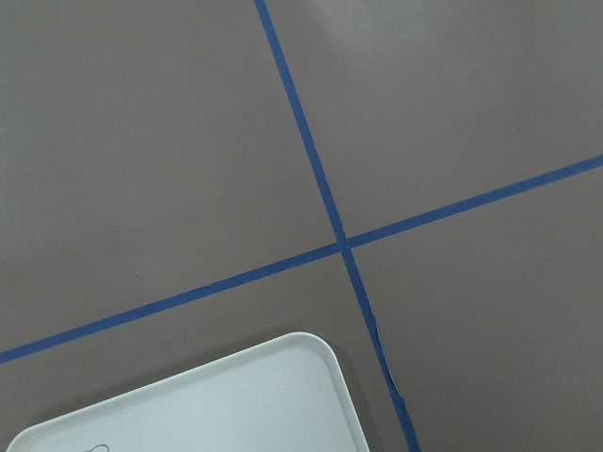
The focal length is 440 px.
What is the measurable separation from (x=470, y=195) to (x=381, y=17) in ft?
0.68

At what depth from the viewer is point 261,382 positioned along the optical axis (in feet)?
1.29

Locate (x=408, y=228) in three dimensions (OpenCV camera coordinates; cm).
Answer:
(10.0, 0.0, 41.4)

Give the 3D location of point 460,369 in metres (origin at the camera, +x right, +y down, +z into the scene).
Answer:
(0.140, 0.125, 0.388)

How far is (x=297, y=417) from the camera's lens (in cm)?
38.6

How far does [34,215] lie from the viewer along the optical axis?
0.43 m

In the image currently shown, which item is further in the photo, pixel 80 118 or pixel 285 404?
pixel 80 118

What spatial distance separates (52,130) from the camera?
0.45 meters

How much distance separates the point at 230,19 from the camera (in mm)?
461

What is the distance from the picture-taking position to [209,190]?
0.43 meters

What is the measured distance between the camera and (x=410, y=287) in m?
0.40

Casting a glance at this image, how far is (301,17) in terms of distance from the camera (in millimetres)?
457

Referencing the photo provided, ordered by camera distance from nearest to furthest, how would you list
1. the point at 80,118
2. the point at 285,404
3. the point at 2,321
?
the point at 285,404 < the point at 2,321 < the point at 80,118

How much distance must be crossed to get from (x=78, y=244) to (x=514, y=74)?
1.511 feet

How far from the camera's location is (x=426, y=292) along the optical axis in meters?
0.40

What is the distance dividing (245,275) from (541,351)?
27.4 cm

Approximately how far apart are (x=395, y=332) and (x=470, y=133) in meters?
0.21

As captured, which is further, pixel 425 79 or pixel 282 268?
pixel 425 79

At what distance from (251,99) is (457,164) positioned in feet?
0.70

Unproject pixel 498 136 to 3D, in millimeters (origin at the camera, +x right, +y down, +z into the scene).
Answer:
(191, -90, 425)

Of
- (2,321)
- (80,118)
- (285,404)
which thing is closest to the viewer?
(285,404)

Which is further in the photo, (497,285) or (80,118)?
(80,118)

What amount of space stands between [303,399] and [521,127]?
32.9cm
